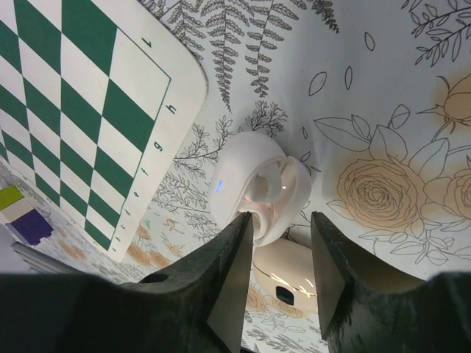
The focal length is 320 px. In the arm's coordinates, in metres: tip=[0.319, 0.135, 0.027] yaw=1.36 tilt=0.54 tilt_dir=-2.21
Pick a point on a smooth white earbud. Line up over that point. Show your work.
Smooth white earbud: pixel (265, 185)
Going straight down, the gripper lands at: (287, 210)
Gap right in the picture ≈ -0.009 m
Gap up in the picture ≈ 0.015 m
Picture right, in the arm's axes = (cos(yaw), sin(yaw)) = (cos(1.36), sin(1.36)) = (0.209, 0.978)
Picture up, in the arm's axes = (-sin(yaw), cos(yaw)) = (-0.978, 0.209)
Move = gap right * picture right + gap up * picture up = -0.009 * (0.209, 0.978) + 0.015 * (-0.978, 0.209) = (-0.017, -0.006) m
Target = tip + move = (0.319, 0.135) + (-0.017, -0.006) = (0.302, 0.129) m
Length of the move = sqrt((-0.017)^2 + (-0.006)^2) = 0.018 m
Lined up already (within 0.02 m)? 0.018 < 0.02, so yes
